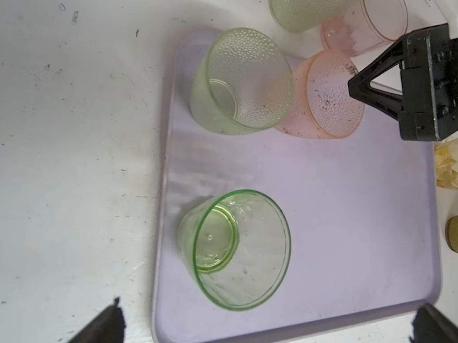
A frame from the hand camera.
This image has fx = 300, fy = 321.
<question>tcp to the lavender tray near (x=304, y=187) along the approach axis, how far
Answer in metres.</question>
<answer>It's 0.215 metres.</answer>
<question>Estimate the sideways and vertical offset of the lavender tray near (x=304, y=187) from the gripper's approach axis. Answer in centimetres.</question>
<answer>The gripper should go 4.3 centimetres to the right and 9.7 centimetres down.</answer>
